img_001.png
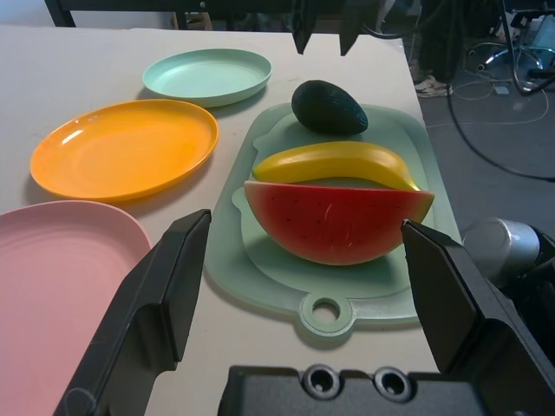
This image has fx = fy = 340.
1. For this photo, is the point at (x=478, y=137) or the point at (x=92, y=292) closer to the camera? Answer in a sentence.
That would be the point at (x=92, y=292).
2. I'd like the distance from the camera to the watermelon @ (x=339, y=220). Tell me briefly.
Roughly 0.234 metres.
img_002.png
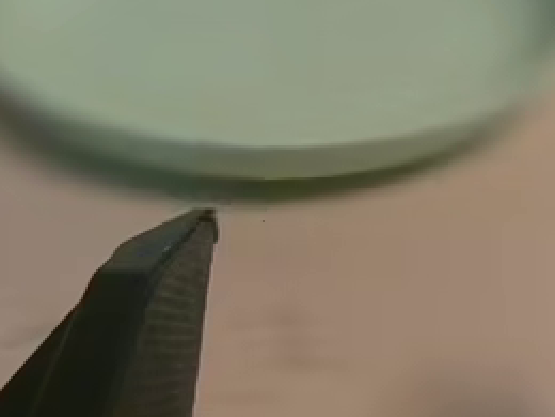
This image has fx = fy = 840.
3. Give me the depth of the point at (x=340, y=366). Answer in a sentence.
I'd estimate 0.171 metres.
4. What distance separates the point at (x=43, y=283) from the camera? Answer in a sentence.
That's 0.189 metres.
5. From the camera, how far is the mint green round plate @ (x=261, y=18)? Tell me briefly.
Around 0.270 metres.
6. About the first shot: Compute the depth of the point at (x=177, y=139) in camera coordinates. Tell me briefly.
Somewhere near 0.406 metres.
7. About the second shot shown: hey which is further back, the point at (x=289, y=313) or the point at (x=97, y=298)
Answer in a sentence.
The point at (x=289, y=313) sits farther back.
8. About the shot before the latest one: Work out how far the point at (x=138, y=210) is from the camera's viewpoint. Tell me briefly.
0.320 metres or so.
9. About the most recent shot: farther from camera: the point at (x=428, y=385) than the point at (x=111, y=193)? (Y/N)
N
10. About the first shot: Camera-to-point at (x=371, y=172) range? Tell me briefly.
Maybe 0.334 metres.
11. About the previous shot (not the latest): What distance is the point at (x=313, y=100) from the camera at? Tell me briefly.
0.372 metres or so.
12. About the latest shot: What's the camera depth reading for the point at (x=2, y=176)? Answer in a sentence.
I'd say 0.216 metres.
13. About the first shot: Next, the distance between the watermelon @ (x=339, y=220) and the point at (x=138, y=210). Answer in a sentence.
I'd say 0.193 metres.
